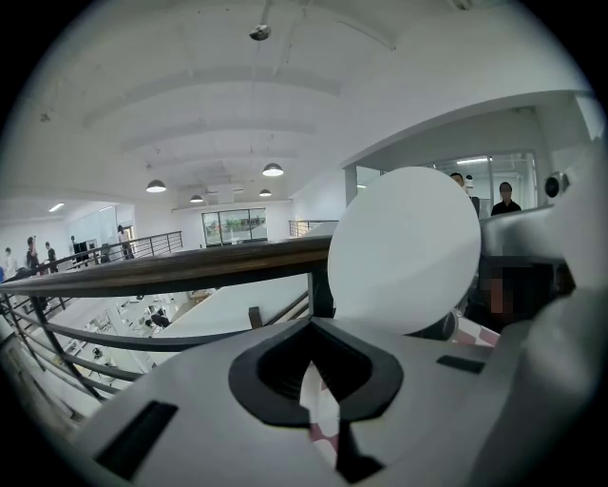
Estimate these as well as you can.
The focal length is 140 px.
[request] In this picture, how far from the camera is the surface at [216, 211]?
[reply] Somewhere near 5.22 metres.
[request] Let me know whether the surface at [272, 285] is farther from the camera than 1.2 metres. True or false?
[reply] true
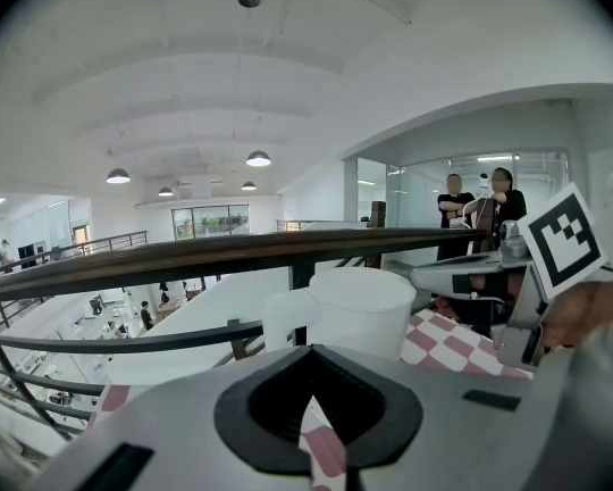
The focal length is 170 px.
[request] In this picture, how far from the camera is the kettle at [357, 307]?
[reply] Somewhere near 0.15 metres.
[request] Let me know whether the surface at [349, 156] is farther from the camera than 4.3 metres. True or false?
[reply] false
